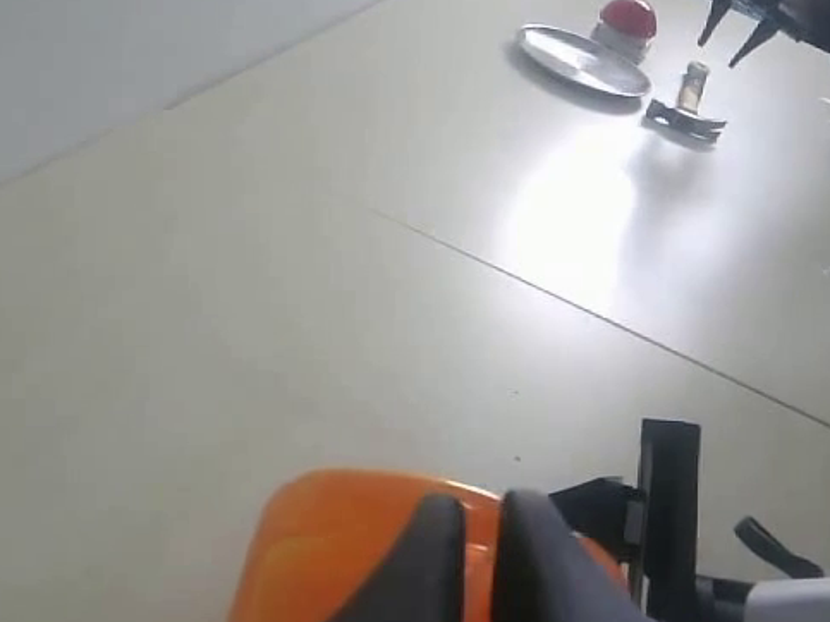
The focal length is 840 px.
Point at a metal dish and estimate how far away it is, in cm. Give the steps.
Location: (567, 55)
Edge pixels: (518, 32), (648, 90)
Apparent span = sqrt((648 - 518)^2 + (90 - 32)^2) = 142 px
Physical span ≈ 17.2 cm
Distance = focal length * physical span / apparent span = 840 * 17.2 / 142 = 101.7 cm
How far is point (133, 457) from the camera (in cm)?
45.2
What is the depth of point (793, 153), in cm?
107.0
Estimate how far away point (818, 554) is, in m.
0.55
